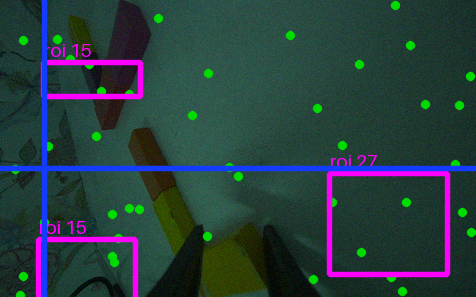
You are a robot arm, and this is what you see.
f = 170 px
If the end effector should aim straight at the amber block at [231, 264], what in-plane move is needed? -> Left by 1 millimetre / down by 15 millimetres.
